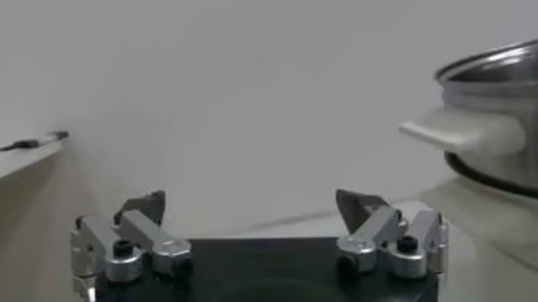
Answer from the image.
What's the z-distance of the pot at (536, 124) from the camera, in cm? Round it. 26 cm
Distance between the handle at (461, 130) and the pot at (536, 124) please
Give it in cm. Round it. 4 cm
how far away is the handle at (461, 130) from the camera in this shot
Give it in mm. 286 mm
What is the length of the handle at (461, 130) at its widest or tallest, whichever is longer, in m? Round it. 0.08 m
